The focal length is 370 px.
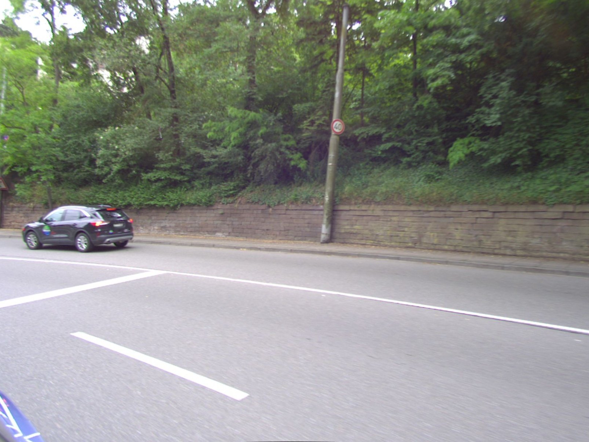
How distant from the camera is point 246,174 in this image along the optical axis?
1828 cm

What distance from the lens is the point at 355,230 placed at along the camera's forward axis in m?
14.6

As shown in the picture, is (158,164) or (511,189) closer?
(511,189)

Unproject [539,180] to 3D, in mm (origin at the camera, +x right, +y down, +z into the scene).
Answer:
(7540, -1220, 11333)

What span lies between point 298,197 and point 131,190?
33.7 feet

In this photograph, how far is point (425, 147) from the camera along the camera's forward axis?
566 inches

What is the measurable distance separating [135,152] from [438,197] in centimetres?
1523

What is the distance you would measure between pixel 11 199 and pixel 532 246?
27.3 meters

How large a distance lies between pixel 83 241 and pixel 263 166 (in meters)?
9.44

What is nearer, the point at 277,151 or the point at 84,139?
the point at 277,151

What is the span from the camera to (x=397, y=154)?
599 inches

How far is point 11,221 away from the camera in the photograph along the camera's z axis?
73.7 ft

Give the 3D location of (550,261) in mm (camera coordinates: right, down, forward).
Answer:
(6456, 993, 9276)

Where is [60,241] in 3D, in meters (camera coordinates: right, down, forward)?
(-8.71, 0.73, 13.65)

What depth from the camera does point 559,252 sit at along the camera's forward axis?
1044cm

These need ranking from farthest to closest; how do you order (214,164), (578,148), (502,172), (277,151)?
(214,164)
(277,151)
(502,172)
(578,148)

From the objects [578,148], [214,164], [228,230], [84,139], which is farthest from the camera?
[84,139]

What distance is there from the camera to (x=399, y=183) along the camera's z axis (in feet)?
46.1

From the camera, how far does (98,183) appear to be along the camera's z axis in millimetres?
22638

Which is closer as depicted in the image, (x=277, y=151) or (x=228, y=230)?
(x=277, y=151)

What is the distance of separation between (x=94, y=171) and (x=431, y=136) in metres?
19.2

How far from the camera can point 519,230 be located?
1109 cm

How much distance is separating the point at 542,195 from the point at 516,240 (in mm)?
1471
